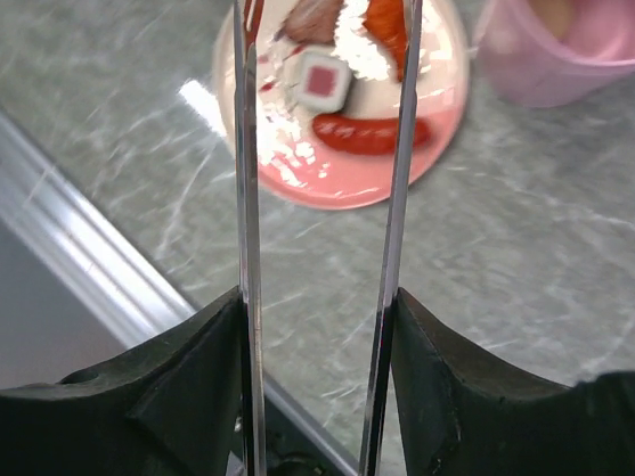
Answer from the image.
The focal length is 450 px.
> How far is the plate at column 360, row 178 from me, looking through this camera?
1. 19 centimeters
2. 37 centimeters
2
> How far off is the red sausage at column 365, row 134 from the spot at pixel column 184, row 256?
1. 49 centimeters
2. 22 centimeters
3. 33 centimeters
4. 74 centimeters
2
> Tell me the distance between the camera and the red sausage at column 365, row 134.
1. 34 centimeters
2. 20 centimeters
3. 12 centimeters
1
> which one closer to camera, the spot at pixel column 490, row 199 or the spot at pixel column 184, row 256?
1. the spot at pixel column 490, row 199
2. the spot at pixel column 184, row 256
1
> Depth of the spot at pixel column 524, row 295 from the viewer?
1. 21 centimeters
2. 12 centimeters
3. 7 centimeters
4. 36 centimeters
4
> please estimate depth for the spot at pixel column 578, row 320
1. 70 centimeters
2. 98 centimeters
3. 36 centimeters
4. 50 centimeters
3
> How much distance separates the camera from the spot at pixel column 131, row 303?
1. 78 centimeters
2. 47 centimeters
2
